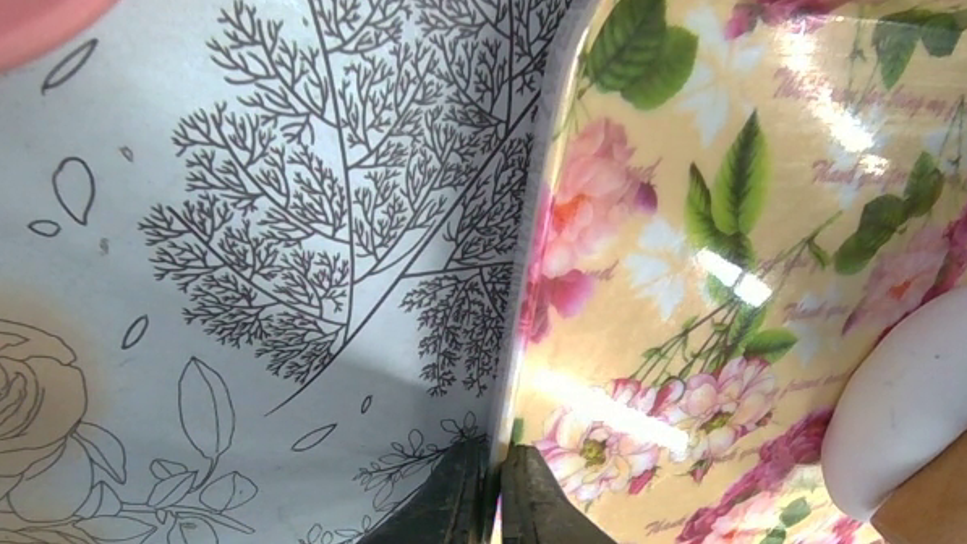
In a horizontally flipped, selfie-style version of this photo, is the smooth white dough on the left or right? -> Left.
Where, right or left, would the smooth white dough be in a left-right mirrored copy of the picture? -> Left.
